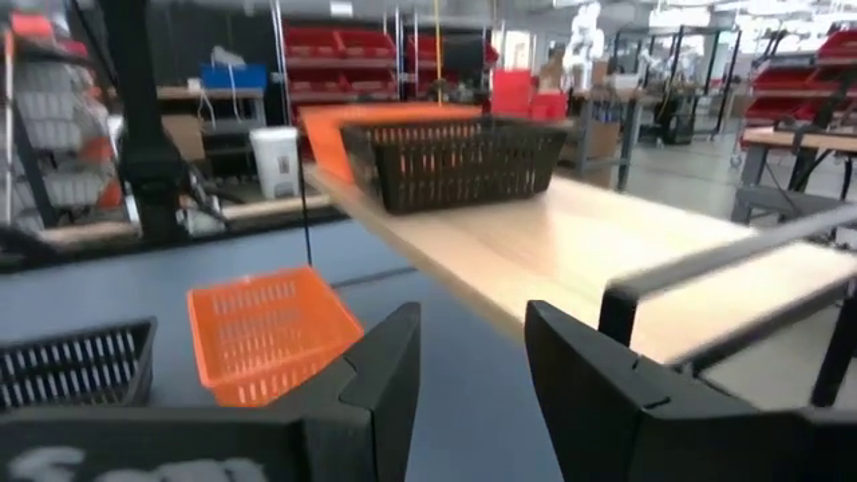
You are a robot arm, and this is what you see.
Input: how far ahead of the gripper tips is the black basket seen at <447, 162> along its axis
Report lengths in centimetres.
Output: 18.2
